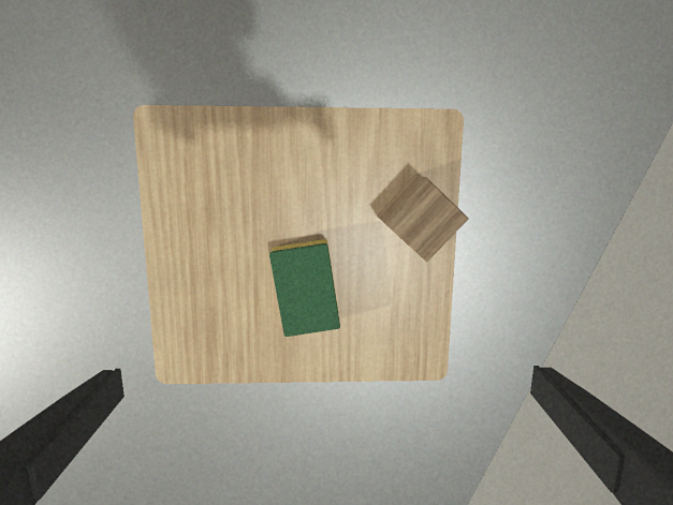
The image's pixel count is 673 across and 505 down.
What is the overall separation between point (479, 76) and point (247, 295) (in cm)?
31.2

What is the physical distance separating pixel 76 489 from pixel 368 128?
50.7 cm

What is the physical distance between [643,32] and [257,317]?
0.465 metres

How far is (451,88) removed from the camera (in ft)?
1.333

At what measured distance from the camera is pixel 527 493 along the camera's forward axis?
141.1cm

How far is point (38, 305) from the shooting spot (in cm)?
43.5

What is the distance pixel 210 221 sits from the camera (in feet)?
1.390

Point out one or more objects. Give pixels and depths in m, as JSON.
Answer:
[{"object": "cube", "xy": [423, 217], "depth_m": 0.376}, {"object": "sponge", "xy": [305, 287], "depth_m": 0.411}]

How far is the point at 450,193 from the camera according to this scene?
0.427 metres

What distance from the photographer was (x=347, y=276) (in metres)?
0.440

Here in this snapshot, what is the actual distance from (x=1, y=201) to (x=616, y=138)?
60.3 cm

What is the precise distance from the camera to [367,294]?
0.445 meters

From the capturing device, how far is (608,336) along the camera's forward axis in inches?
51.38

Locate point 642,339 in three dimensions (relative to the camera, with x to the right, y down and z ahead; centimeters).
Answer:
(94.0, 26.7, 131.1)

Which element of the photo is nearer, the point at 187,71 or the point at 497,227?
the point at 187,71

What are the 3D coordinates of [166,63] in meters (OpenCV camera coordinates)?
(-0.156, -0.173, 0.393)
